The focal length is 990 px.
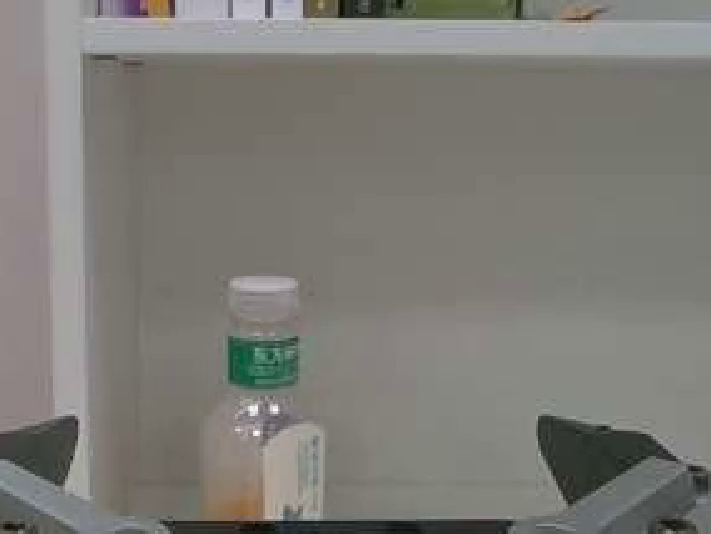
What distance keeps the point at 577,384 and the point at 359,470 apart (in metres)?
0.18

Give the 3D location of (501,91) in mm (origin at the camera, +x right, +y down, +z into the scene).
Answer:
(108, -133, 750)

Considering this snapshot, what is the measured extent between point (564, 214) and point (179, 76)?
31.1cm

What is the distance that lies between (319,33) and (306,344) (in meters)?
0.33

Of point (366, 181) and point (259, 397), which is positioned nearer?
point (259, 397)

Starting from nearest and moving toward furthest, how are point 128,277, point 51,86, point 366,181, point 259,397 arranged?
point 51,86
point 259,397
point 128,277
point 366,181

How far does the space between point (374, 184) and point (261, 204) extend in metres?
0.09

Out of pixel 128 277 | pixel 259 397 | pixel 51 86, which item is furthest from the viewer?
pixel 128 277

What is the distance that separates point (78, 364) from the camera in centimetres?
51.1

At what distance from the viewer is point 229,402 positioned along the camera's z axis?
0.55 meters

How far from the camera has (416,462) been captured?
0.79m

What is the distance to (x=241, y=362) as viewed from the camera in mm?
542

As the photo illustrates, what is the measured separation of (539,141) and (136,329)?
33.8cm

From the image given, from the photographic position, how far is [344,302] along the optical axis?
767 mm

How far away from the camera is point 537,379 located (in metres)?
0.79

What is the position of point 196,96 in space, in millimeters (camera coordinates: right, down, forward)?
(-120, -128, 726)

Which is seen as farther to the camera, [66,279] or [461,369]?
[461,369]

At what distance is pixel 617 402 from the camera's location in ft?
2.63

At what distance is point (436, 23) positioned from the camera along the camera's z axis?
499 millimetres

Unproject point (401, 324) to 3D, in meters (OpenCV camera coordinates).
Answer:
(0.034, 0.044, 0.774)

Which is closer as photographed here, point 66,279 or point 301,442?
point 66,279

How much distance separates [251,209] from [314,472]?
252mm

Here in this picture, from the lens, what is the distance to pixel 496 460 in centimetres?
80.0
